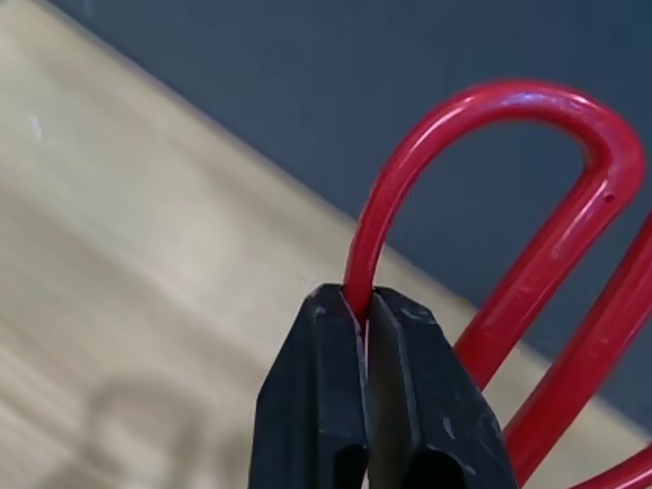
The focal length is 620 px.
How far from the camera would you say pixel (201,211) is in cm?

29.7 centimetres

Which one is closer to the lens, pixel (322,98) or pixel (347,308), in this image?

pixel (347,308)

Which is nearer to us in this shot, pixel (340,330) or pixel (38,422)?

pixel (340,330)

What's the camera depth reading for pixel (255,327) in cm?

26.8 centimetres

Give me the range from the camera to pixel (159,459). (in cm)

21.9 centimetres

